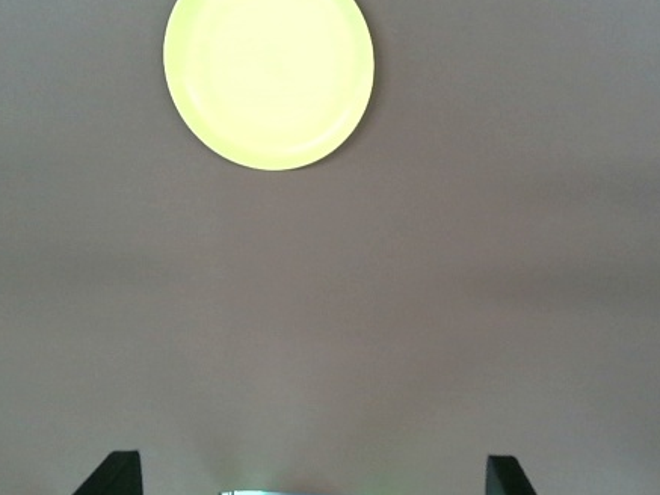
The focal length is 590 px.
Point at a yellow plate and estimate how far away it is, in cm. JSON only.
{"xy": [268, 61], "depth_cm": 52.4}
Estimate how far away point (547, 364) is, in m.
0.637
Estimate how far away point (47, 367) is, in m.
0.656
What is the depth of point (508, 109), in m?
0.537
